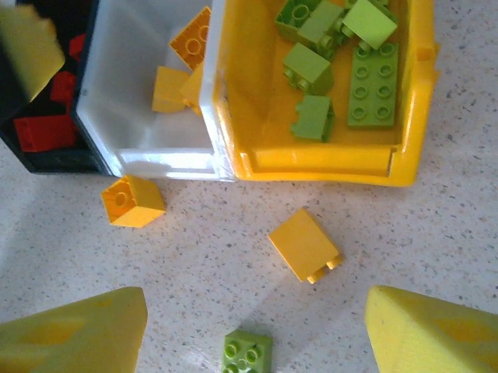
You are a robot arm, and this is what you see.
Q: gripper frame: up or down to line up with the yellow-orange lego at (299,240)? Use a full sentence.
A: To aim directly at the yellow-orange lego at (299,240), the end effector must shift, in its own frame, down.
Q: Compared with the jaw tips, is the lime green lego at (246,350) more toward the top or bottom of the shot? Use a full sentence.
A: The lime green lego at (246,350) is closer to the bottom edge than the jaw tips.
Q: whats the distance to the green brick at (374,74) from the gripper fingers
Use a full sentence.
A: The straight-line distance between the gripper tips and the green brick at (374,74) is 19.7 cm.
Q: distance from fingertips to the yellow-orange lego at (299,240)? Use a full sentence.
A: Distance from the claw tips to the yellow-orange lego at (299,240) is estimated at 11.4 cm.
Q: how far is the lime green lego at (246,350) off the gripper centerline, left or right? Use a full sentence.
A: Taken left-right from the claw, the lime green lego at (246,350) is located 0.4 cm to the left.
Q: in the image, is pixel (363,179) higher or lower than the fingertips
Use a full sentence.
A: In the image, pixel (363,179) appears higher than the fingertips.
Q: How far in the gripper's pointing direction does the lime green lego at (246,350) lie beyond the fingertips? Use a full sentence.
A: The approach depth from the fingertips to the lime green lego at (246,350) is about 7.3 cm.
